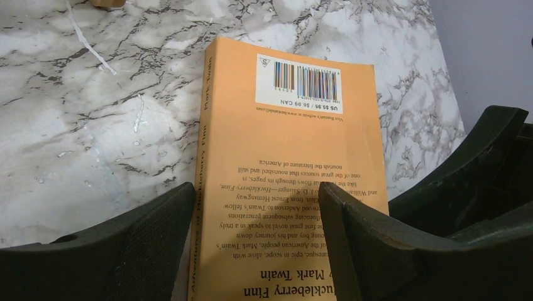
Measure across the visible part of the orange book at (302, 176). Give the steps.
Actual size ≈ 11.4 cm
Edge pixels: (196, 168), (385, 183)
Size in pixels = √((385 − 196)² + (183 − 168)²) = 190 px
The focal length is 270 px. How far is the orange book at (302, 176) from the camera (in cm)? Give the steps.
Distance = focal length × actual size / size in pixels = 270 × 11.4 / 190 = 16.2 cm
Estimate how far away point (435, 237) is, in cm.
7.3
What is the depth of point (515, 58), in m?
0.466
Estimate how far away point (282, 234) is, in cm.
14.7
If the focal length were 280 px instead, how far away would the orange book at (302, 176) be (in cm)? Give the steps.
Distance = focal length × actual size / size in pixels = 280 × 11.4 / 190 = 16.8 cm
